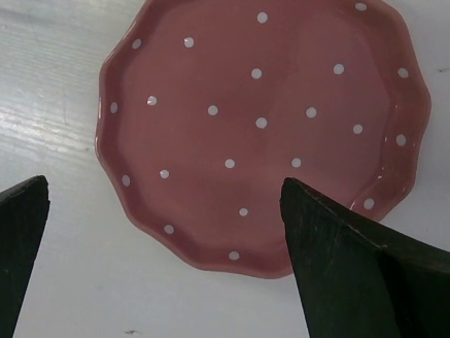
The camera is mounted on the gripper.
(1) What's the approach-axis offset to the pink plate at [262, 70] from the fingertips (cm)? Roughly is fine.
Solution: 11
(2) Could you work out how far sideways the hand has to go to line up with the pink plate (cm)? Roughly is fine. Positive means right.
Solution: 6
